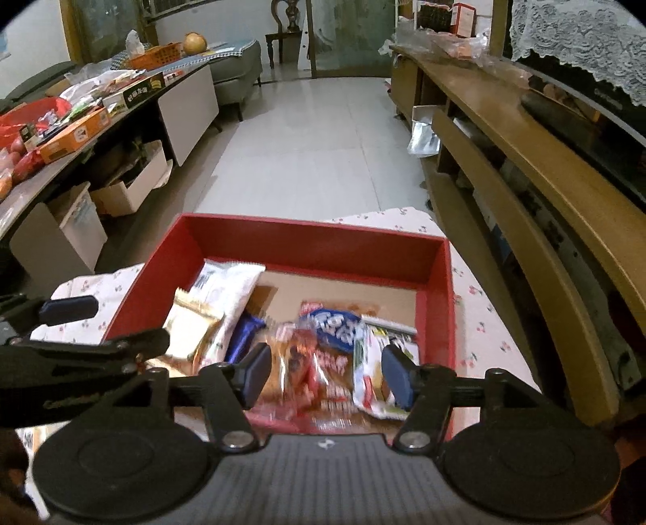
Depth-wise, the red box located at (315, 234) or the snack packets located at (323, 347): which comes first?
[A] the red box [B] the snack packets
[B]
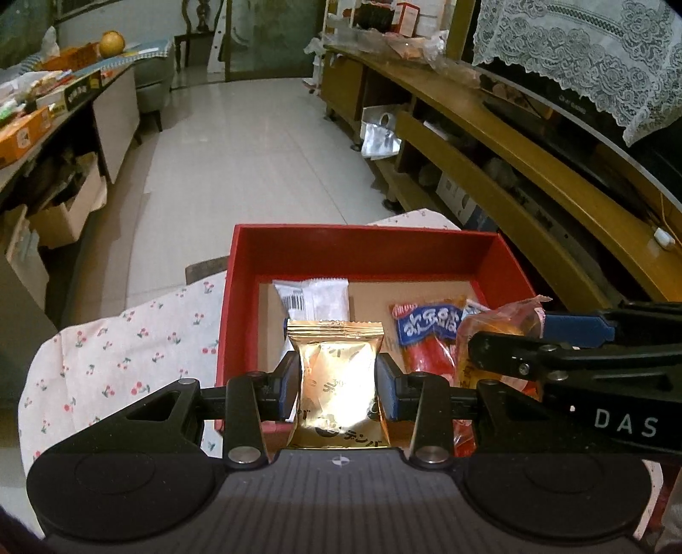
Depth-wise, the cherry-print cloth located at (119, 345) or the gold packet located at (337, 384): which comes first?
[A] the gold packet [B] the cherry-print cloth
[A]
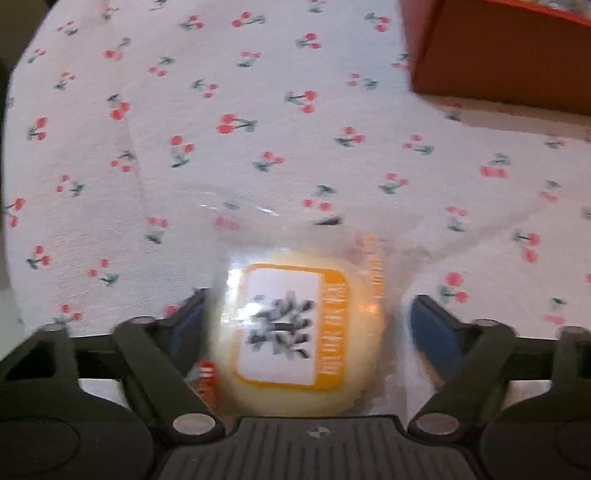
Depth-wise, the orange-bordered label located at (295, 332) or the open red cardboard box located at (557, 67): which comes first?
[A] the open red cardboard box [B] the orange-bordered label
[B]
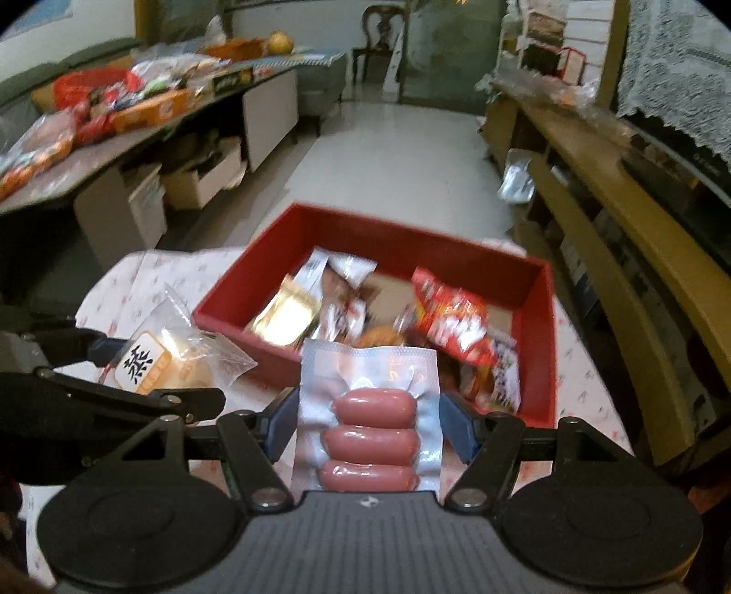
Depth-wise, the surface at (533, 471) or the red box located at (219, 305): which comes first?
[A] the surface at (533, 471) [B] the red box located at (219, 305)
[A]
